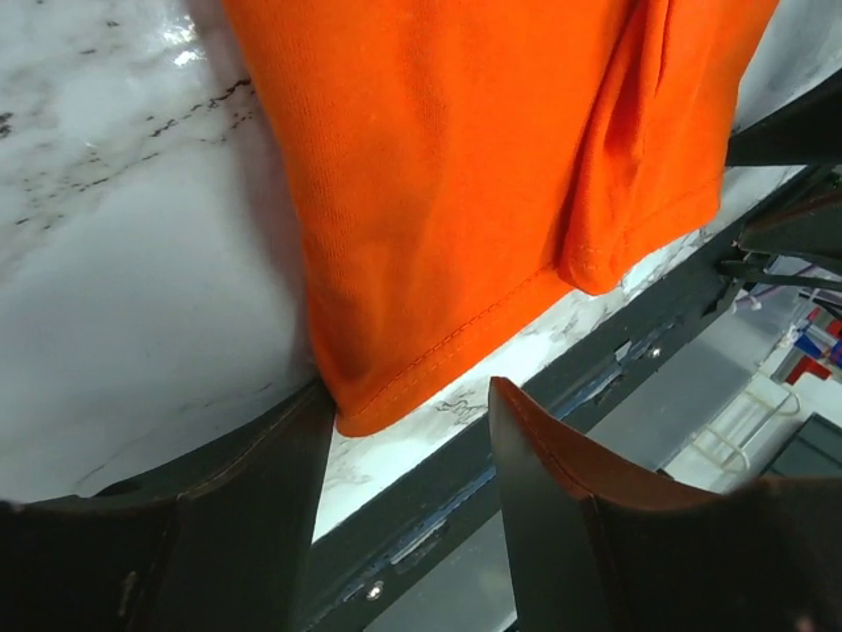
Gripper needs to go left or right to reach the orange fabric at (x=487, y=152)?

right

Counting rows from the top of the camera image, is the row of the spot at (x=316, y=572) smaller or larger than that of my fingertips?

larger

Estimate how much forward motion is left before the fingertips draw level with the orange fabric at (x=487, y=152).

about 0.032 m

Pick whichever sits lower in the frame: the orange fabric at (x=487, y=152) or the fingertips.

the fingertips

